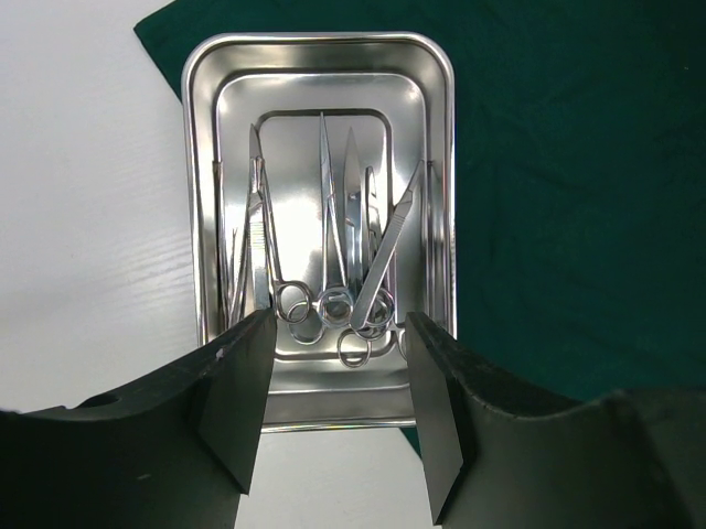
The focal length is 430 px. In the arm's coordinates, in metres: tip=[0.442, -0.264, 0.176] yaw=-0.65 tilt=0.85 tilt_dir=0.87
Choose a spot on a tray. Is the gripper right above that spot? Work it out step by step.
Tray: pixel (381, 85)
Where the gripper would land: (335, 286)
Error right in the picture ~ 0.033 m
Error up in the picture ~ 0.137 m
Picture right, in the arm's axes = (cos(yaw), sin(yaw)) = (cos(-0.65), sin(-0.65)) = (0.796, -0.605)
Picture up, in the arm's axes = (-sin(yaw), cos(yaw)) = (0.605, 0.796)
Move = error right * picture right + error up * picture up = 0.033 * (0.796, -0.605) + 0.137 * (0.605, 0.796) = (0.109, 0.089) m
Goal = tip + move = (0.442, -0.264) + (0.109, 0.089) = (0.551, -0.175) m
Length of the move = sqrt(0.109**2 + 0.089**2) = 0.141 m
Lined up (within 0.02 m)? 0.141 >= 0.02, so no
